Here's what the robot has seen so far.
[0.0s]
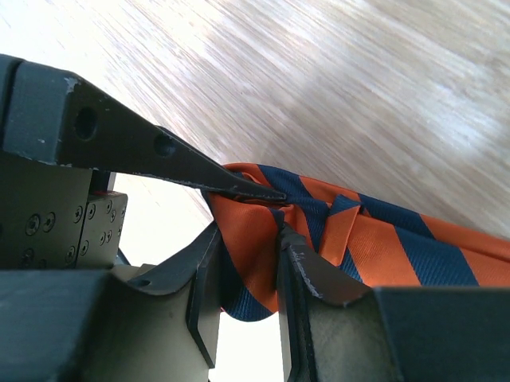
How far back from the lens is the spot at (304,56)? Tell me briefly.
It's roughly 15.3 cm from the lens.
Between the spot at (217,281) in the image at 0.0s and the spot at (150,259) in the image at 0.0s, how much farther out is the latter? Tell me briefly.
Estimated 17.5 cm.
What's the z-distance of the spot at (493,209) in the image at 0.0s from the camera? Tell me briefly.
Depth: 11.8 cm.
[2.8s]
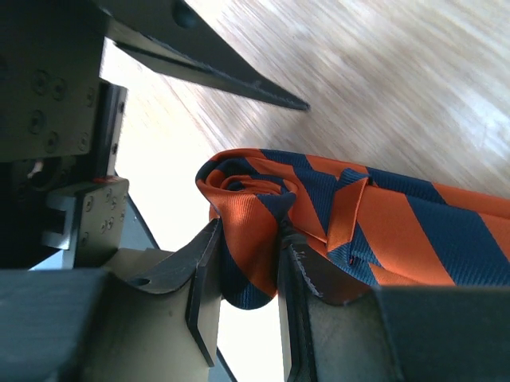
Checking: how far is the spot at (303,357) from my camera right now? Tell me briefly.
7.0 cm.
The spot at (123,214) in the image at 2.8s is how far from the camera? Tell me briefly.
Its depth is about 15.9 cm.
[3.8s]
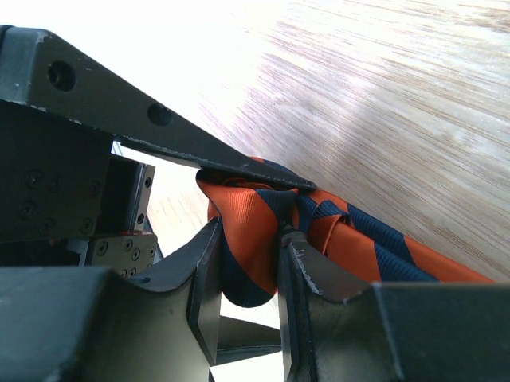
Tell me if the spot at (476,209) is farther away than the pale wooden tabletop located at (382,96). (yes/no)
No
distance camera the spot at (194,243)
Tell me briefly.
11.0 cm or so.
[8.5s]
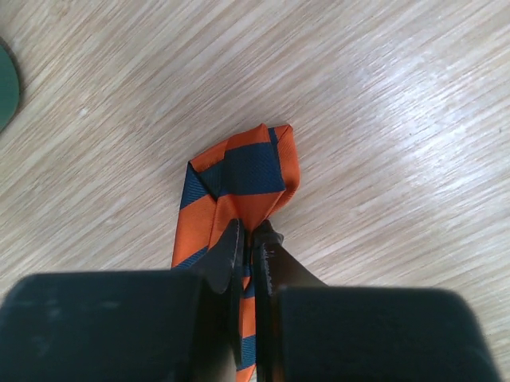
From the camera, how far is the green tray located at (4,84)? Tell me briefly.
13.8 cm from the camera.
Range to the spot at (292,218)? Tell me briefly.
The spot at (292,218) sits about 14.9 cm away.
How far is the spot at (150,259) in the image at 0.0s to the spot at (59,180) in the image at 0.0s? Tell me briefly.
I'd say 20.0 cm.
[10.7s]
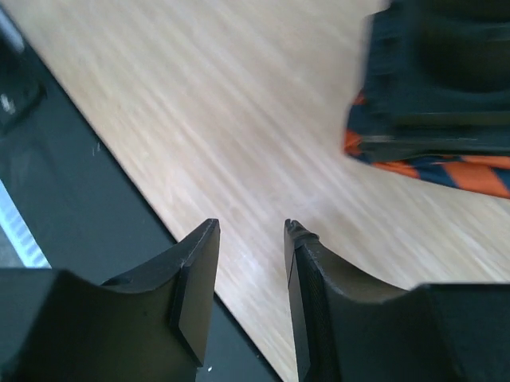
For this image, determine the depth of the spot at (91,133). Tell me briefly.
About 29.9 cm.
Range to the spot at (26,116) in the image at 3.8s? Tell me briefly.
Maybe 9.1 cm.
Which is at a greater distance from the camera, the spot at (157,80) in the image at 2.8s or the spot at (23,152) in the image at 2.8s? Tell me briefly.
Probably the spot at (157,80) in the image at 2.8s.
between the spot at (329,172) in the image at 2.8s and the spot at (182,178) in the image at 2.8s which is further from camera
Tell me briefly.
The spot at (182,178) in the image at 2.8s is the more distant one.
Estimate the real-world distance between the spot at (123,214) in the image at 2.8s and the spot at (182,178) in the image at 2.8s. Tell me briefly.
Close to 8.5 cm.
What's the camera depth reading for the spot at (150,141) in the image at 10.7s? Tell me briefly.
28.3 cm, roughly.
